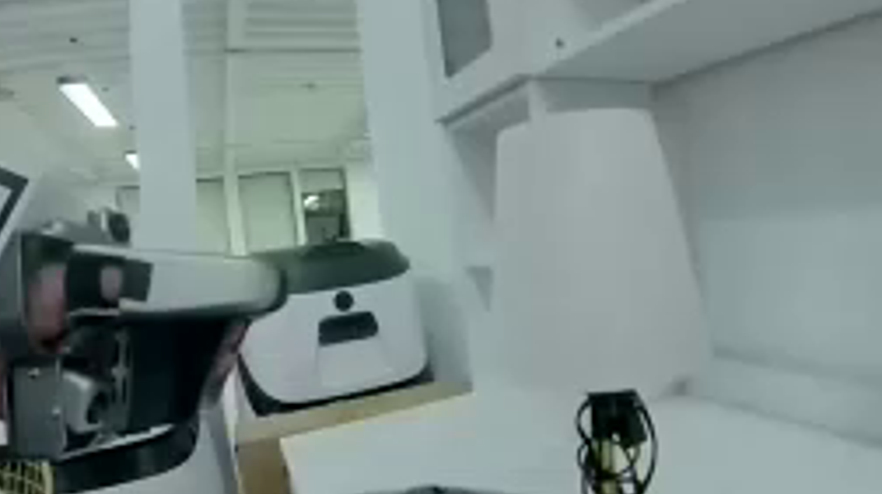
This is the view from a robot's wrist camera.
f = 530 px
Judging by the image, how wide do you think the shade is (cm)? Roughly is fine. 13 centimetres
